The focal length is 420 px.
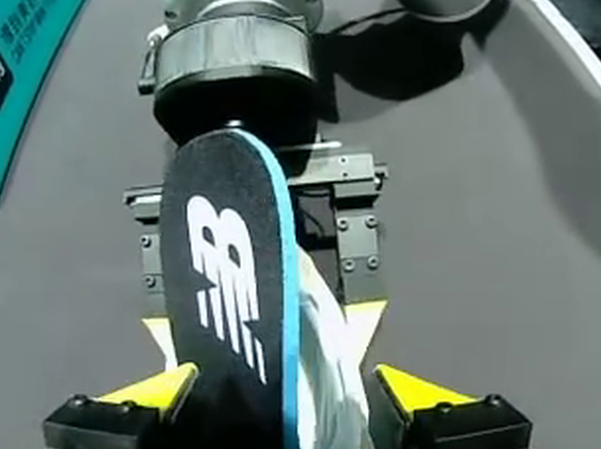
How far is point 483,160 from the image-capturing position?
301 millimetres

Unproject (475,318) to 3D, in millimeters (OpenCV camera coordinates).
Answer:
(110, 59, 242)

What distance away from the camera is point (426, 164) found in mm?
301

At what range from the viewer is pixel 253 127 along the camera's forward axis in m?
0.168

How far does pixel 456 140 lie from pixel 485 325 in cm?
14.9

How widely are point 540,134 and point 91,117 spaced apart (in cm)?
40.5

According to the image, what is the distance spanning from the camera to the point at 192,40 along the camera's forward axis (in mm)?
139

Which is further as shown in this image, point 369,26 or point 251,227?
point 369,26

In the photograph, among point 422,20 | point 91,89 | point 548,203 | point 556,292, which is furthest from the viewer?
point 422,20

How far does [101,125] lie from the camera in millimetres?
340

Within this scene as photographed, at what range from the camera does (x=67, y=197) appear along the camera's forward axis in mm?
302

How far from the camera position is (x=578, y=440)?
19.5 cm

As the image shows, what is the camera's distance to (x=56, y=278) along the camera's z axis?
0.879ft

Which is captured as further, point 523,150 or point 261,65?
point 523,150

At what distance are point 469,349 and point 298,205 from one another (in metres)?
0.147

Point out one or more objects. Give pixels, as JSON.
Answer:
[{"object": "white logo", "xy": [225, 320]}]

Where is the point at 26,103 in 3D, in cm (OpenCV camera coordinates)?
(-28.4, -12.4, 35.2)

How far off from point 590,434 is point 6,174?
0.512 m
